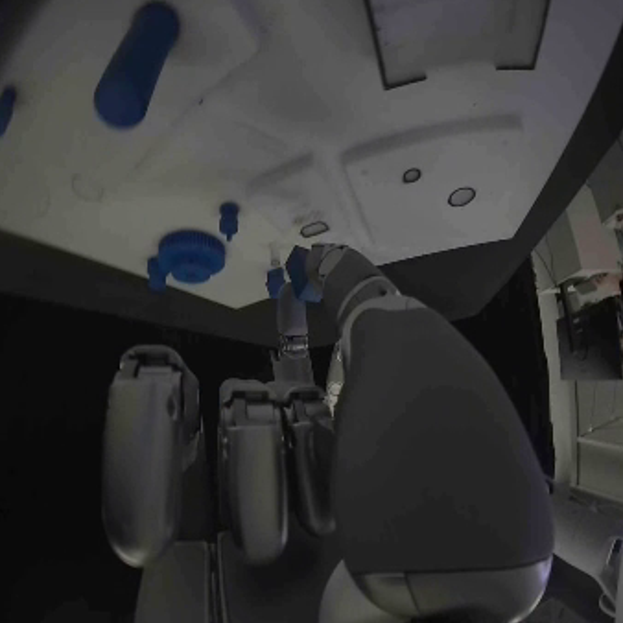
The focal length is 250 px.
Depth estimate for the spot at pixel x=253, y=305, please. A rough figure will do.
Estimated at 39 cm.
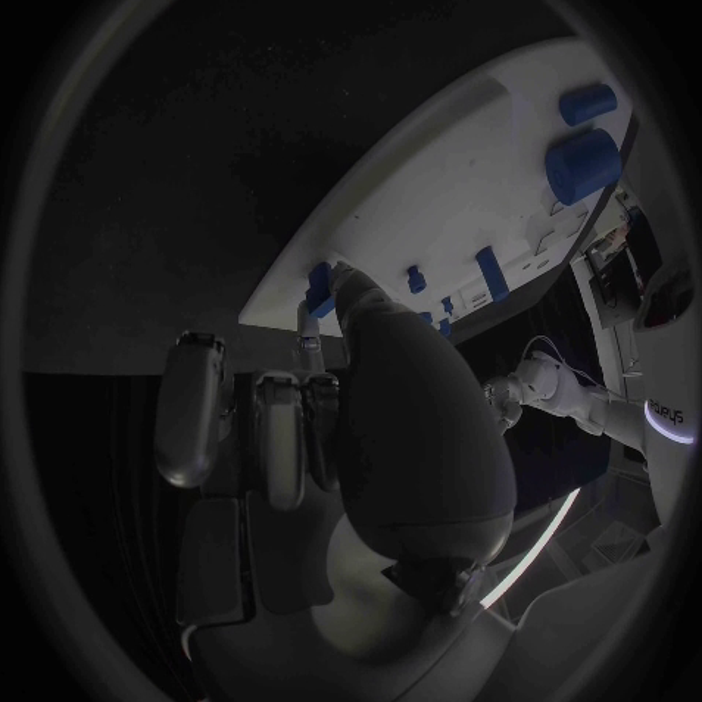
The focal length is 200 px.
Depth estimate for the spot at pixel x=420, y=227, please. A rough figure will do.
Estimated at 11 cm.
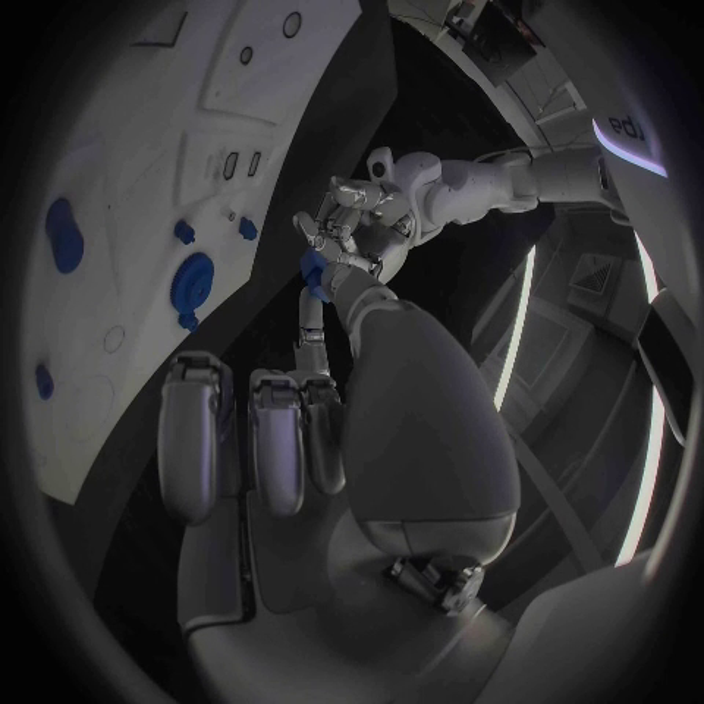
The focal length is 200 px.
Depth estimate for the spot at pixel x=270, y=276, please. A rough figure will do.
Estimated at 47 cm.
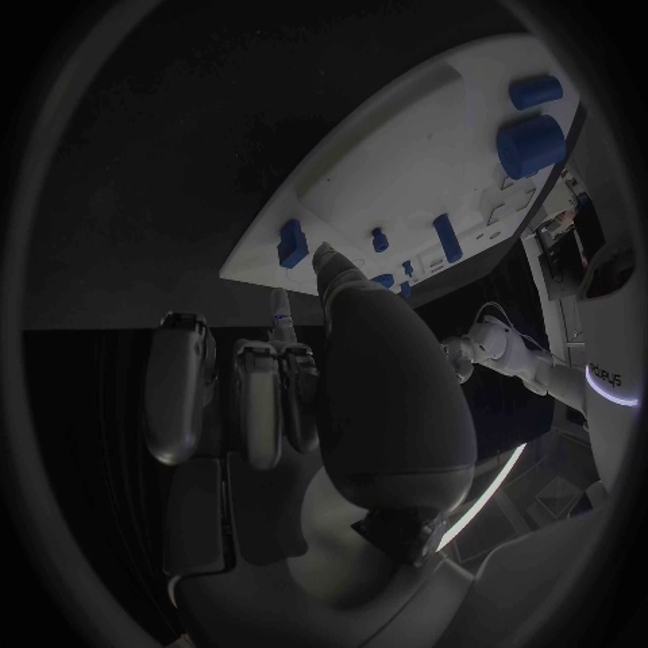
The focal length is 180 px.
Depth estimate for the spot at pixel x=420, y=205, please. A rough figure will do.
Estimated at 13 cm.
